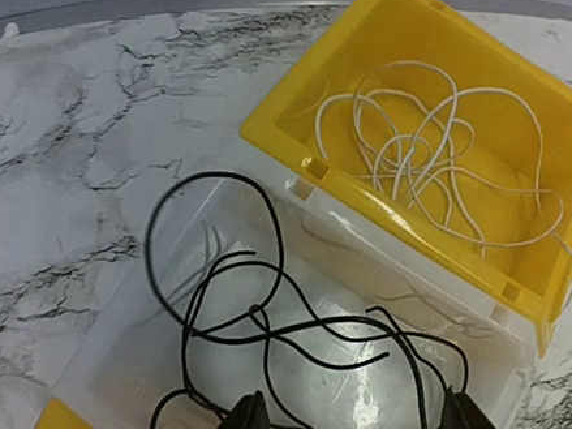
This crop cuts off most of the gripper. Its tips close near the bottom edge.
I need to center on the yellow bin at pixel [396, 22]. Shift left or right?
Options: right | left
right
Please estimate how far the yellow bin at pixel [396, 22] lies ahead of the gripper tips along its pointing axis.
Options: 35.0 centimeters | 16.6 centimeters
16.6 centimeters
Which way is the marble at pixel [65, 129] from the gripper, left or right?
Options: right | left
left
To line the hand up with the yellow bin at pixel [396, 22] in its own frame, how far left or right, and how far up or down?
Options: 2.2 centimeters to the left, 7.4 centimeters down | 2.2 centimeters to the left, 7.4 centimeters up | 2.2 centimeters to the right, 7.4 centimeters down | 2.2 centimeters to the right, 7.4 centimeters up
2.2 centimeters to the right, 7.4 centimeters up
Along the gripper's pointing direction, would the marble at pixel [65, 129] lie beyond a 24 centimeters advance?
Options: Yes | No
No
